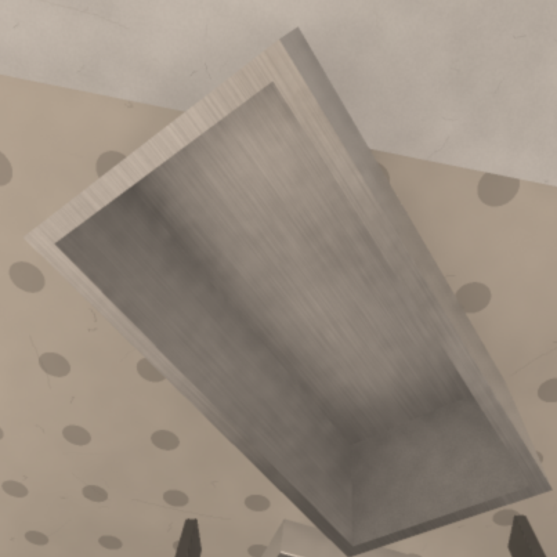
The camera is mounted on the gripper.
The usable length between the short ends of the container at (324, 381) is 17 cm.
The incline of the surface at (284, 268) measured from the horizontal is 0 deg.
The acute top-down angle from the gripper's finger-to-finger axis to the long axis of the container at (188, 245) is 57 deg.
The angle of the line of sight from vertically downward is 29 deg.
